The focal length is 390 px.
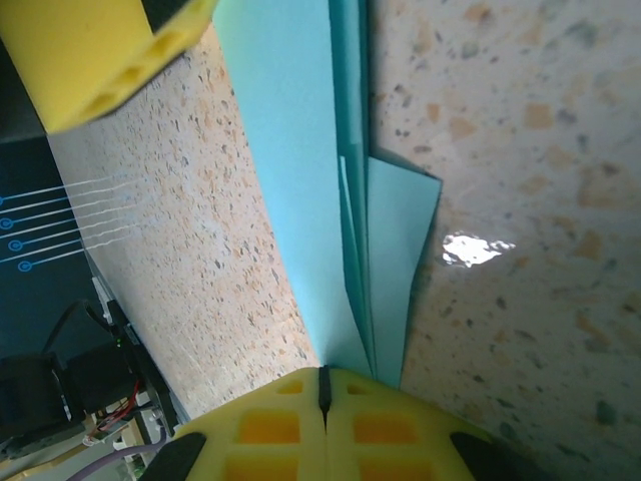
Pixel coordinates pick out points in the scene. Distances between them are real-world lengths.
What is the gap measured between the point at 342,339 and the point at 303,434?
26mm

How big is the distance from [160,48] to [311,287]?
2.39 inches

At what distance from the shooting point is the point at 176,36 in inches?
3.26

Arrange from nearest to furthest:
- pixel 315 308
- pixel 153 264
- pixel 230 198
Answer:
1. pixel 315 308
2. pixel 230 198
3. pixel 153 264

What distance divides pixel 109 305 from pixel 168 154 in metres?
0.422

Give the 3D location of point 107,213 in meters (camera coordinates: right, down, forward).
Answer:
(-0.173, -0.025, 0.314)

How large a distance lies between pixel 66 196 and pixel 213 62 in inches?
25.26

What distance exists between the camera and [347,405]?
71 mm

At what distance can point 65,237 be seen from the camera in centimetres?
63.2

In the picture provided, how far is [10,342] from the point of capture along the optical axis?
0.629 meters

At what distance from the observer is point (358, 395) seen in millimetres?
75

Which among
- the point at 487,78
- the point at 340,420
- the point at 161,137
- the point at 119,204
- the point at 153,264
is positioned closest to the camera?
the point at 487,78

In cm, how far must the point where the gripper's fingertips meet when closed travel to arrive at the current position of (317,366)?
1.0

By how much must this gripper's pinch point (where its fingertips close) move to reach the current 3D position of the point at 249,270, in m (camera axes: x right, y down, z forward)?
(-0.023, -0.027, 0.024)

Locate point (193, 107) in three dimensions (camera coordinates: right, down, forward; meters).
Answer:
(-0.037, -0.039, 0.112)

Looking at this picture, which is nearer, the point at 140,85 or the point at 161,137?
the point at 140,85

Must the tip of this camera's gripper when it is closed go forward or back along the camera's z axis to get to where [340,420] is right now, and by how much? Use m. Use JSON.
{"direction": "back", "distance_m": 0.027}

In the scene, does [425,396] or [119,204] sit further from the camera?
[119,204]

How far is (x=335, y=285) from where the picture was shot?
8.0cm

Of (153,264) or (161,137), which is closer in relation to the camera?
(161,137)

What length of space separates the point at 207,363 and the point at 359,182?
167 mm

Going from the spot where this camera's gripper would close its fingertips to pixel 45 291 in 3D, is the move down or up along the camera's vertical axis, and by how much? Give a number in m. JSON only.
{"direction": "down", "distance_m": 0.042}

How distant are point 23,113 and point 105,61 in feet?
0.094

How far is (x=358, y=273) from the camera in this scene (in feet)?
0.240

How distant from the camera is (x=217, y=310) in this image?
6.17 inches

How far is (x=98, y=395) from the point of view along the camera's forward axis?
1.299 feet

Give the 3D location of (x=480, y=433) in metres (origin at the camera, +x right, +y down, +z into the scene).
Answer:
(0.025, 0.030, 0.062)
